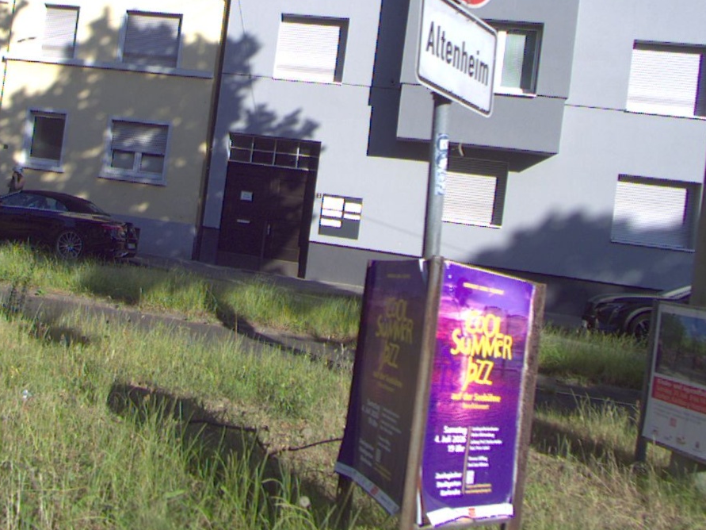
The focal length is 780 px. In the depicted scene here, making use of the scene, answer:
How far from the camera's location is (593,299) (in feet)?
53.7

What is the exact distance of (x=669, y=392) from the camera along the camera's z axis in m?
5.50

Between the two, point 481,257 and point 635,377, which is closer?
point 635,377

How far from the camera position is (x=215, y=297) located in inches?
431

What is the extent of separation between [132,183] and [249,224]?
3344 mm

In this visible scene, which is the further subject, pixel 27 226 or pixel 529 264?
pixel 529 264

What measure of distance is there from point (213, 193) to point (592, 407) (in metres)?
13.4

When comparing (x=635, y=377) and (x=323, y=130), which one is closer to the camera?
(x=635, y=377)

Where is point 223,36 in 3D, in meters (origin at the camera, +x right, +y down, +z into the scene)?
(-3.43, -5.82, 20.19)

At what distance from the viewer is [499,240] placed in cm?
1981

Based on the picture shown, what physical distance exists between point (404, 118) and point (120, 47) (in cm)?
793

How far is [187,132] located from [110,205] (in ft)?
9.38

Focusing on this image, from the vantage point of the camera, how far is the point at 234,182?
66.9 feet

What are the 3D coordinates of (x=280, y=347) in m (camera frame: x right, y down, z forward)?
(-0.87, 0.92, 9.28)

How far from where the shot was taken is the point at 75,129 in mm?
20398

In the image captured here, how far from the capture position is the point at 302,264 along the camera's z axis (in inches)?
802

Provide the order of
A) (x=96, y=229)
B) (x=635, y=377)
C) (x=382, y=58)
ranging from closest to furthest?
(x=635, y=377), (x=96, y=229), (x=382, y=58)

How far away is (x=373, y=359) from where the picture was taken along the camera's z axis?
9544 mm

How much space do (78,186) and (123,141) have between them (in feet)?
5.65

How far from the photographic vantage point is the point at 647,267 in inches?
775

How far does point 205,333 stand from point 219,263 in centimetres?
1116

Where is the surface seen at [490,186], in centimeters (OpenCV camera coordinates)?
(329, -189, 2005)

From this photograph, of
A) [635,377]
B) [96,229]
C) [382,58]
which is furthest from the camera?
[382,58]
